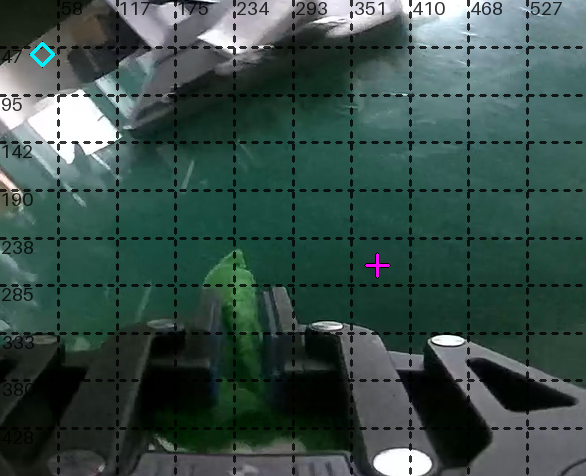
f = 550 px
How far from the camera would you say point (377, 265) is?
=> 0.21 m
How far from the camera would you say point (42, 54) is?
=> 1.60 m
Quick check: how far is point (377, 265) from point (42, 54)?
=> 1.73 m
